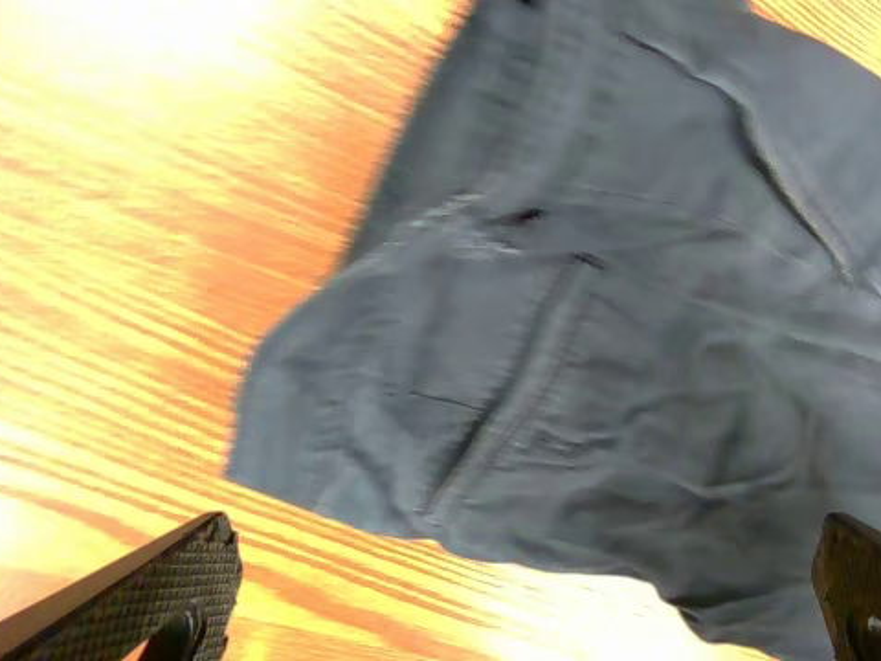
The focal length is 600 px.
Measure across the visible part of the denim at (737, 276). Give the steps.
Actual span ~ 26.5 cm
Opposite edges: (640, 579), (813, 41)
Span in the image = sqrt((813 - 640)**2 + (579 - 41)**2) = 565 px
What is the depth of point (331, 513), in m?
0.27
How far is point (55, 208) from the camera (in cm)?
19.4
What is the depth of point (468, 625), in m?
0.32
